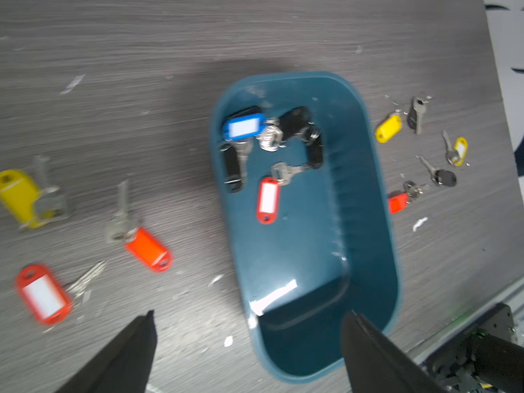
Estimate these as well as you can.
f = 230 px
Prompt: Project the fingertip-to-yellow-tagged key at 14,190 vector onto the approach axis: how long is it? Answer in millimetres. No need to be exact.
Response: around 106 mm

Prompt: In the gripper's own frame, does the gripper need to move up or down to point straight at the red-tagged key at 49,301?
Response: down

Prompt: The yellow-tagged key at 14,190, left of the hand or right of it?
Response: left

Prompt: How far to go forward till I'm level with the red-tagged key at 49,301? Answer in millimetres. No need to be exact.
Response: around 70 mm

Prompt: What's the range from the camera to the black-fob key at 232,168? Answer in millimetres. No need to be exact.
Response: around 234 mm

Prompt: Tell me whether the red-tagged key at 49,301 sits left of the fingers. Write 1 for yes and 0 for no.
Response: 1

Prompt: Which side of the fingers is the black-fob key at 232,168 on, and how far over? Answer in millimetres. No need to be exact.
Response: left: 10 mm

